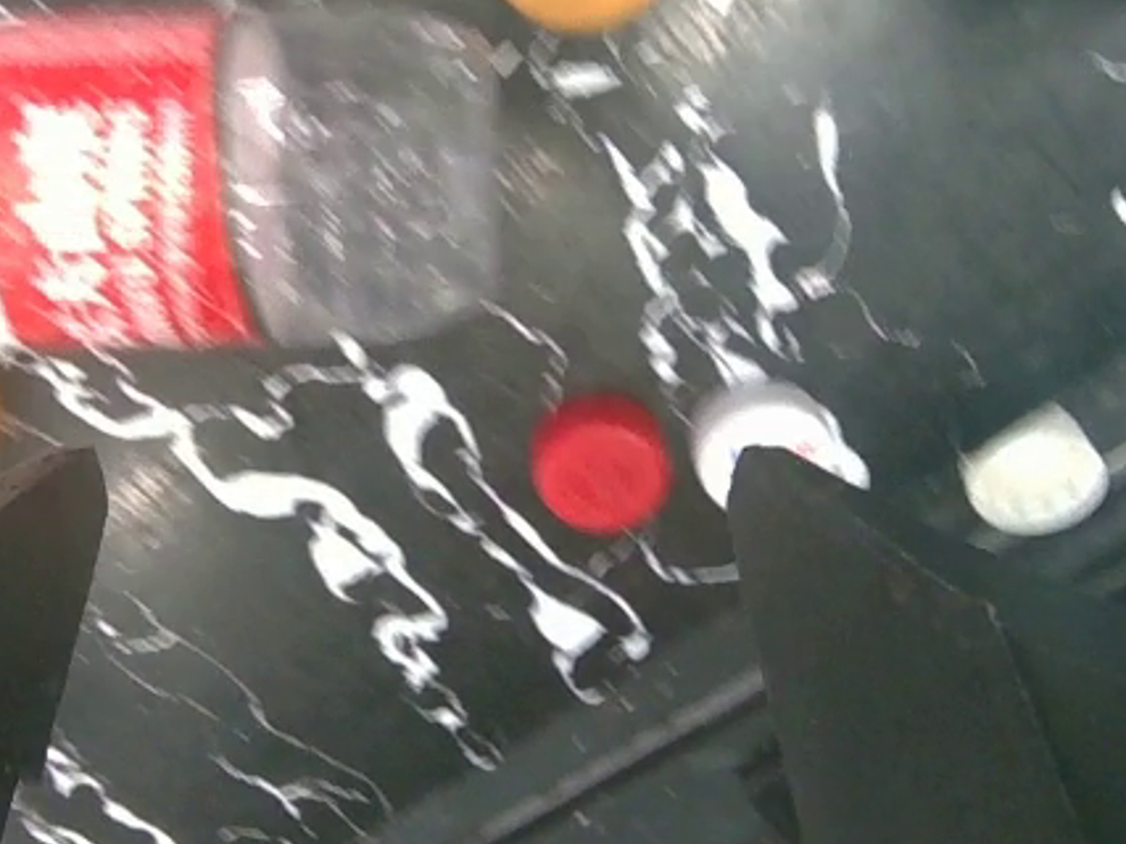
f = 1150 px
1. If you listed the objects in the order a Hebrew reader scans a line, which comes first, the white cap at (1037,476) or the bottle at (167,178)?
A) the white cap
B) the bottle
A) the white cap
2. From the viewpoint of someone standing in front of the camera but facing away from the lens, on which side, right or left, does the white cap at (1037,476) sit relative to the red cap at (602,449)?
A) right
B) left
A) right
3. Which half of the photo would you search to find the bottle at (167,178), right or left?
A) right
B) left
B) left
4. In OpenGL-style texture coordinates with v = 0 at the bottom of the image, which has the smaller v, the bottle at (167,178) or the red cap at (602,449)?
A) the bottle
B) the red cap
B) the red cap
